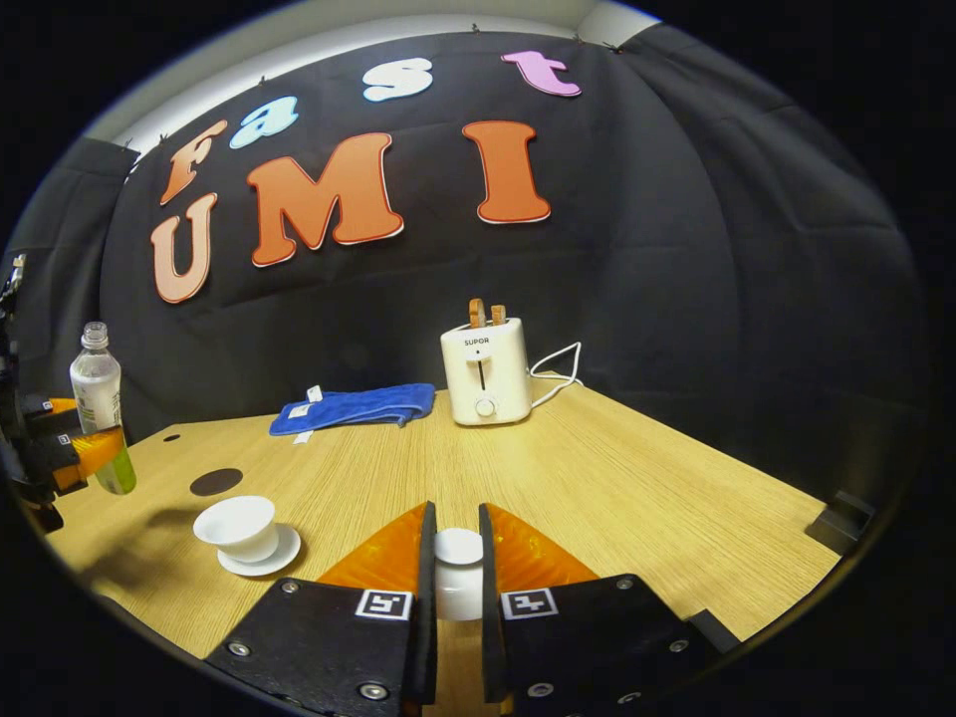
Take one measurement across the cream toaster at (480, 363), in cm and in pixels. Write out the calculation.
Real size ≈ 13.5 cm
Edge pixels: (444, 368), (526, 357)
Size in pixels = √((526 − 444)² + (368 − 357)²) = 83 px
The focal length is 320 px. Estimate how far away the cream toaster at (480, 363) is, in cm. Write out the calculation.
Depth = focal length × real size / size in pixels = 320 × 13.5 / 83 = 52.0 cm
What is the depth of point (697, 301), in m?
0.601
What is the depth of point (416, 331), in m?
0.760
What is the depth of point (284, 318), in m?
0.732
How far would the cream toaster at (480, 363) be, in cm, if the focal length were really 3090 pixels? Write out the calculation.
Depth = focal length × real size / size in pixels = 3090 × 13.5 / 83 = 502.6 cm
